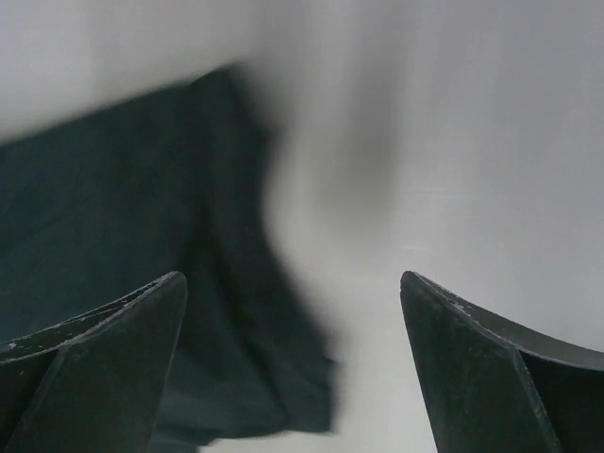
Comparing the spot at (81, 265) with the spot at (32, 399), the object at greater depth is the spot at (81, 265).
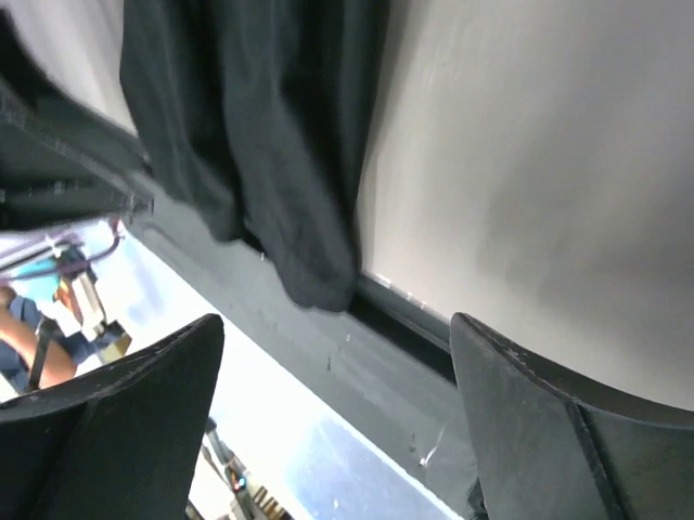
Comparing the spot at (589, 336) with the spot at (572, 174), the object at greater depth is the spot at (589, 336).
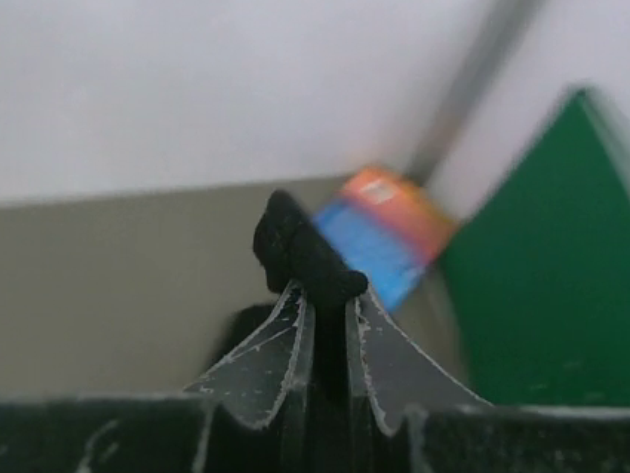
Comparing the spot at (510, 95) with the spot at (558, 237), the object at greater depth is the spot at (510, 95).
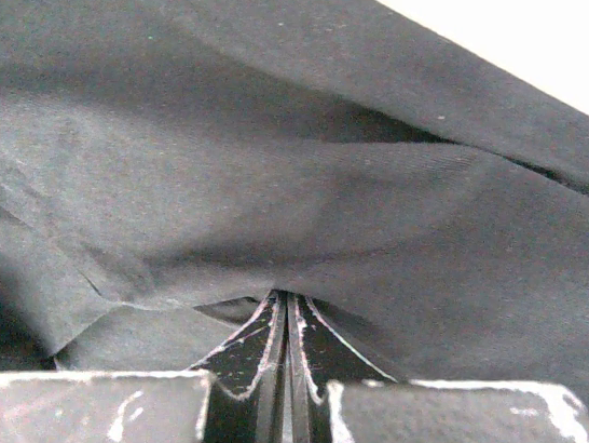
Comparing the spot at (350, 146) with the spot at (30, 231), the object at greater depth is the spot at (30, 231).
